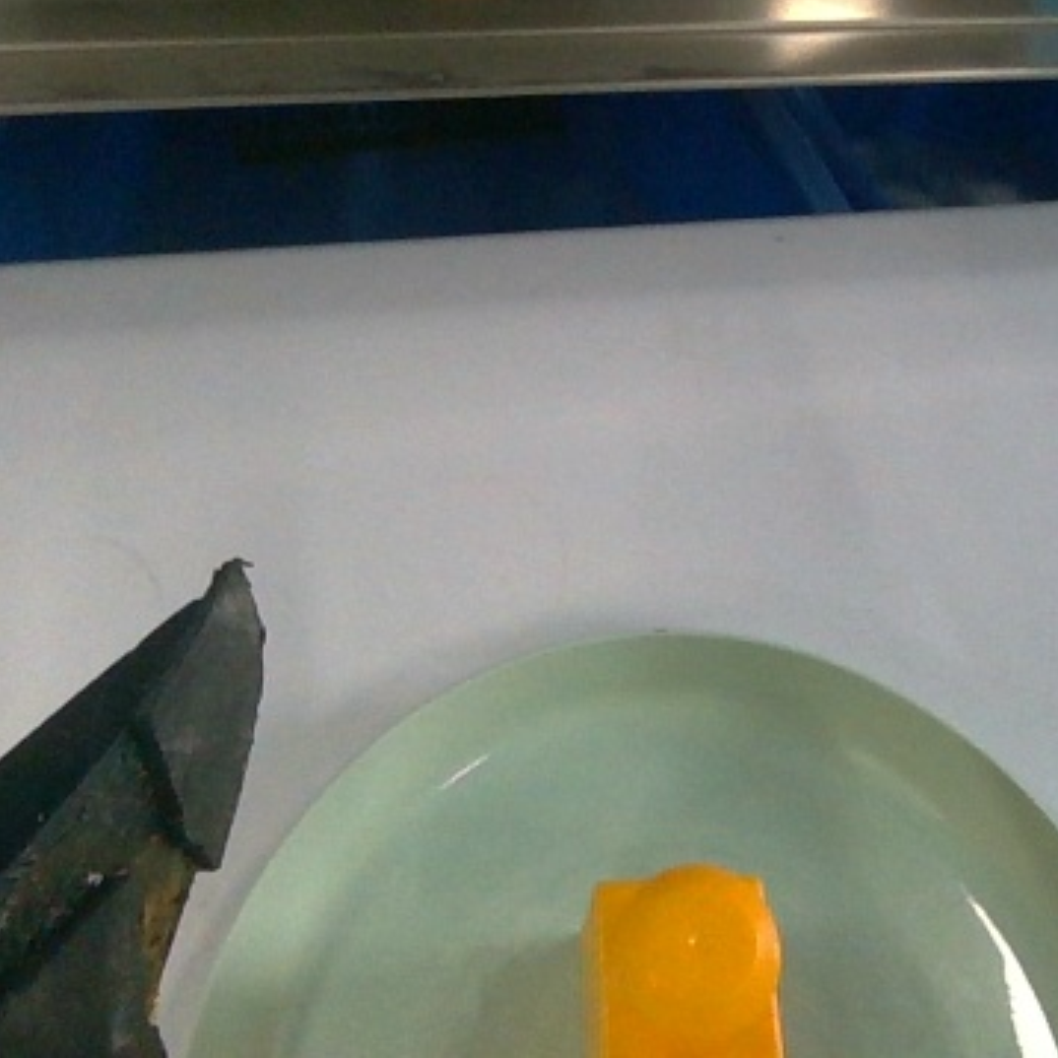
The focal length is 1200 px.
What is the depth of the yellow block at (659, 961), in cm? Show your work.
Physical size ≈ 3.2 cm
Edge pixels: (586, 961), (781, 961)
Size in the image = 781 - 586 = 195 px
Depth = focal length * physical size / size in the image = 1200 * 3.2 / 195 = 19.7 cm
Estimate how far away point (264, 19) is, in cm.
27.8
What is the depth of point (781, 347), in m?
0.359
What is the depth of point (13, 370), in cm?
32.2
